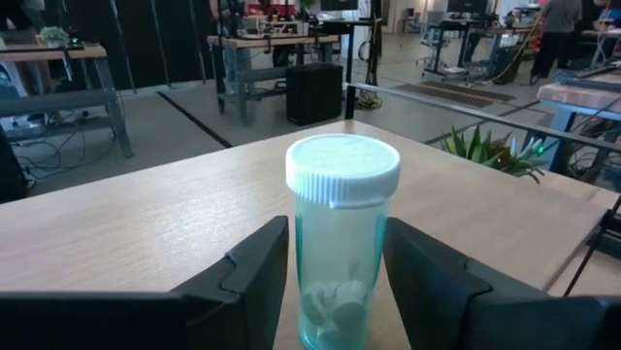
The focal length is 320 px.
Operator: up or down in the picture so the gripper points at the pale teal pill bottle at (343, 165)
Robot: up
